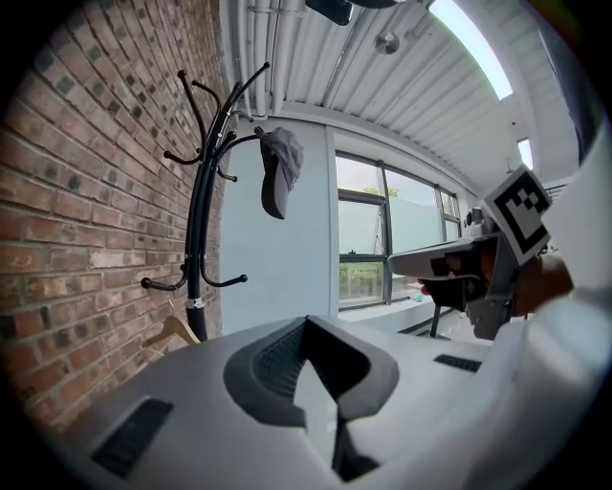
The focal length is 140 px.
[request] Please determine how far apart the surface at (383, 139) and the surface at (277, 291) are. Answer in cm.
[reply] 241.8 cm
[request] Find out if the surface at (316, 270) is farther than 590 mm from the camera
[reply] Yep
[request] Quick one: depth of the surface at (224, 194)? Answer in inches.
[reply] 48.5 in
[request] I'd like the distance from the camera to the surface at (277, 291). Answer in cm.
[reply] 130.2 cm
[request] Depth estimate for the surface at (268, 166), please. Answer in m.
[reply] 0.347 m
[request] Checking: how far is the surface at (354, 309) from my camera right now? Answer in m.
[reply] 1.773 m
